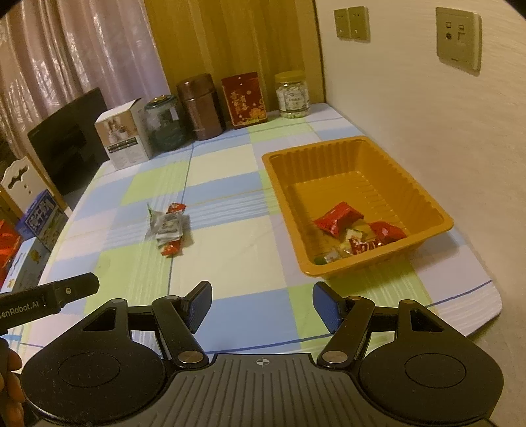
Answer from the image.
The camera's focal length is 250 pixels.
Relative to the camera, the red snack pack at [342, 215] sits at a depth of 337 mm.
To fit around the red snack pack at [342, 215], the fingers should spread 35 mm.
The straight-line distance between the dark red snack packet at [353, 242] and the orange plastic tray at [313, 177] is 188 mm.
